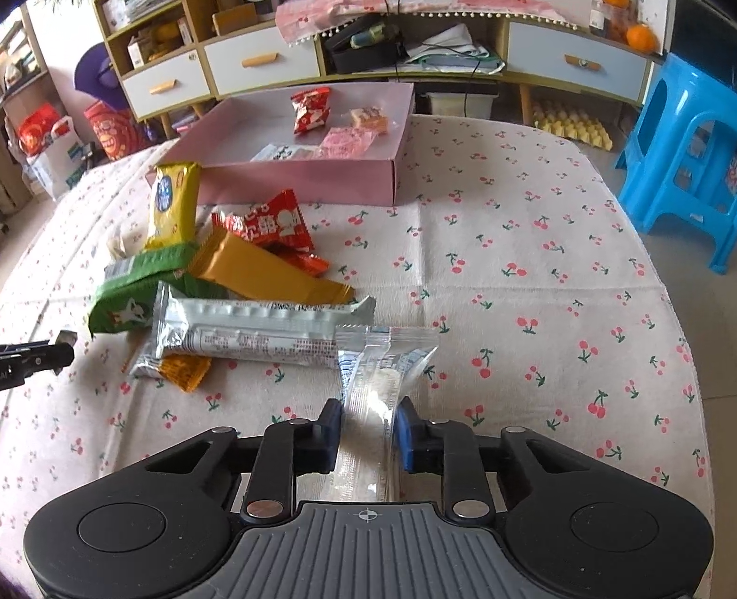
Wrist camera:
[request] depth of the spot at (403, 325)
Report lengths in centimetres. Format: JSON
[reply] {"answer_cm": 21.3}
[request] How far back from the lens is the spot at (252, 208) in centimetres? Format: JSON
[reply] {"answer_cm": 30.4}
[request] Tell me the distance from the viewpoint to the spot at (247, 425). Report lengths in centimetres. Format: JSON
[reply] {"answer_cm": 18.1}
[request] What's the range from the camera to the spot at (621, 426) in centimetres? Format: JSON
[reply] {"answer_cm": 15.5}
